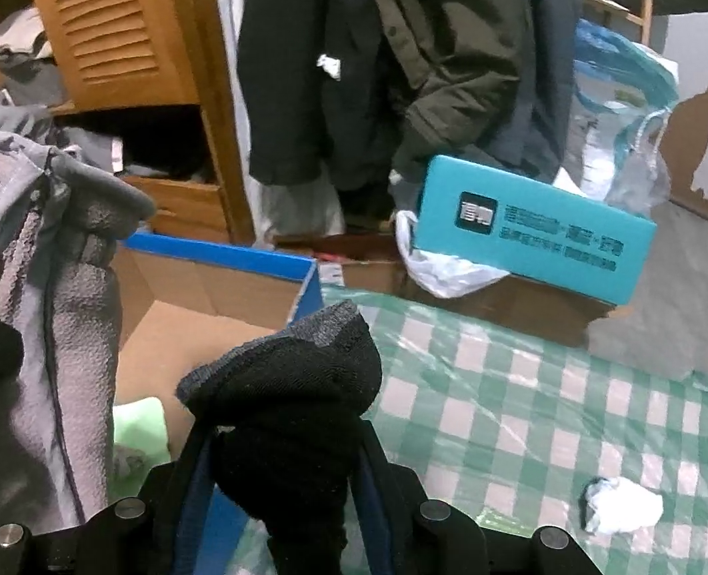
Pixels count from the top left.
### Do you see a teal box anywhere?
Yes

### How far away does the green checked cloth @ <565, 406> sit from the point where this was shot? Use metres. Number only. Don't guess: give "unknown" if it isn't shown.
0.366

